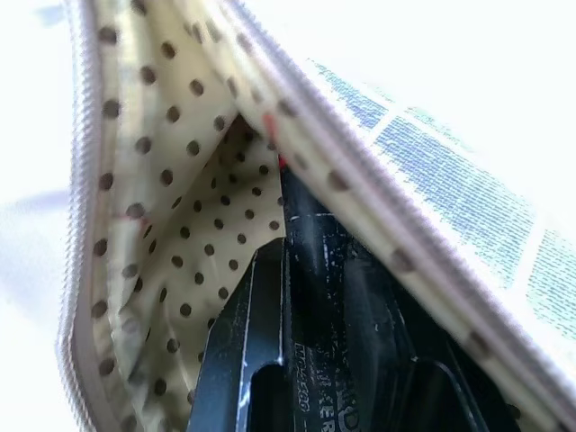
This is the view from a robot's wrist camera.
depth to the surface at <323, 279>:
8.1 cm
depth to the dark marker barrel at <315, 261>:
8.2 cm
depth to the surface at <127, 102>:
6.2 cm
depth to the surface at <238, 313>:
6.6 cm
